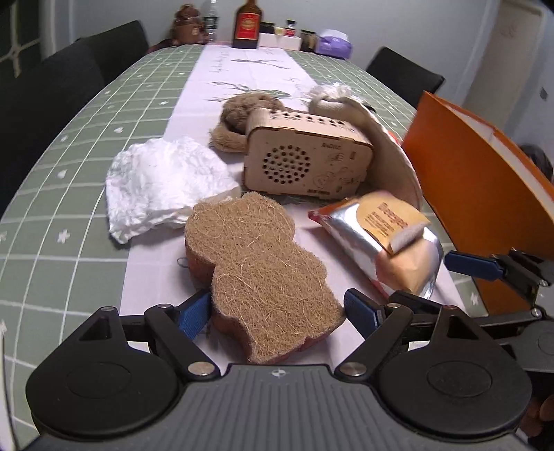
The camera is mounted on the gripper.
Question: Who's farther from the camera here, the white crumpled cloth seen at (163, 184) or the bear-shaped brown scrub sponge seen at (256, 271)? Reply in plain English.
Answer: My answer is the white crumpled cloth.

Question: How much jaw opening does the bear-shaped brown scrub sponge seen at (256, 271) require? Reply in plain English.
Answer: My estimate is 6.3 centimeters.

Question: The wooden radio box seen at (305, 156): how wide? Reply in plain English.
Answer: I'd estimate 7.8 centimeters.

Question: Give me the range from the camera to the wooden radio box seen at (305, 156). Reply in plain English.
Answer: It's 21.5 centimeters away.

